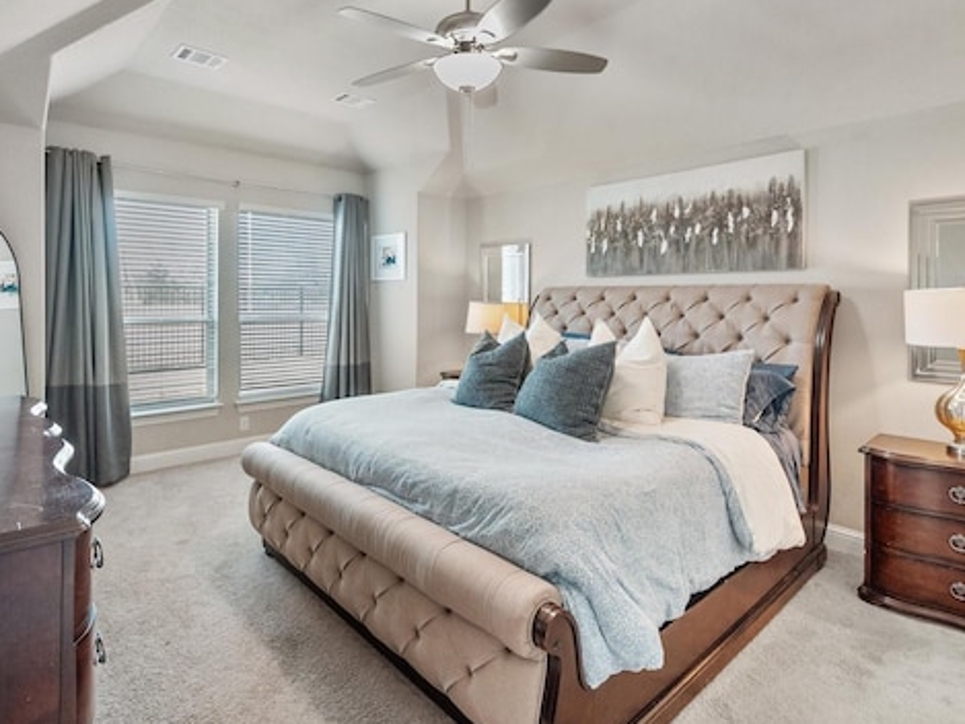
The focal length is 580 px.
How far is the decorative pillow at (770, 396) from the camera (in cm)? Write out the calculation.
Endpoints: (773, 363), (766, 431)
Actual span ≈ 34.3 cm
Apparent span = √((773 − 766)² + (431 − 363)²) = 68 px
Depth = focal length × actual span / apparent span = 580 × 34.3 / 68 = 292.6 cm
